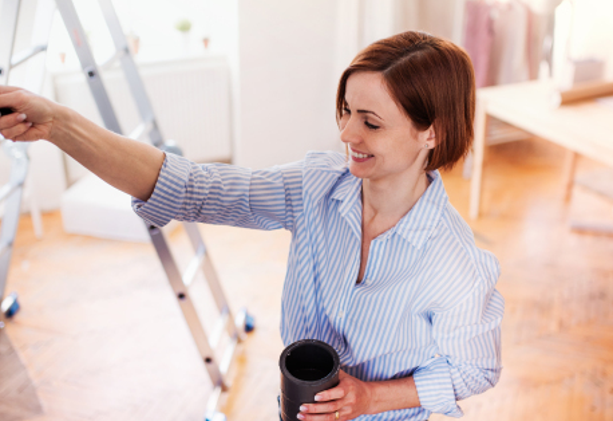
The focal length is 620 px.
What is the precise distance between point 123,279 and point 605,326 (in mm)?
2386

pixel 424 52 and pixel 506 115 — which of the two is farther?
pixel 506 115

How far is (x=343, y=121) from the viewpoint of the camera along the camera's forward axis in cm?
122

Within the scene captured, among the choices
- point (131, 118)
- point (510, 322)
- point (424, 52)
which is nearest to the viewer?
point (424, 52)

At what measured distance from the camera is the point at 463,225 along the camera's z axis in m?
1.22

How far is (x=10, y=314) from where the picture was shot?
2905 mm

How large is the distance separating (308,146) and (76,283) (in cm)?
187

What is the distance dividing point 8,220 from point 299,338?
174cm

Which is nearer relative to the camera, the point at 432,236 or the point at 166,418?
the point at 432,236

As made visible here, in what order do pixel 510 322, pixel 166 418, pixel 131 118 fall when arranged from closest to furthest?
pixel 166 418, pixel 510 322, pixel 131 118

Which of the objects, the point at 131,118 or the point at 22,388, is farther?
the point at 131,118

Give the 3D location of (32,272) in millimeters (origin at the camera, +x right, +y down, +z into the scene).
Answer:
(-1430, 325, 3220)

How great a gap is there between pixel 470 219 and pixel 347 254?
2.83 metres

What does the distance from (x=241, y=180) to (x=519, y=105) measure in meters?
2.56

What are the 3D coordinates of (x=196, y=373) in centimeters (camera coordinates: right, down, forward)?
(-47, 69, 264)

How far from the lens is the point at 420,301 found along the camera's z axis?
1.14m

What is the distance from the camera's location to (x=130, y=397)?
250 cm

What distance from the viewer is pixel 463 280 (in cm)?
111

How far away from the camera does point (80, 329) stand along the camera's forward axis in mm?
2856

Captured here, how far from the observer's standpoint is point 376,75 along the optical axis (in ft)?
3.56

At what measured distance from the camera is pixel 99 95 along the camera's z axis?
6.15ft

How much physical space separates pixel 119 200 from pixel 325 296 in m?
2.51

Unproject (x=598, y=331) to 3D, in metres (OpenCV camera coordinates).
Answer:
(1.36, 0.56, 2.93)
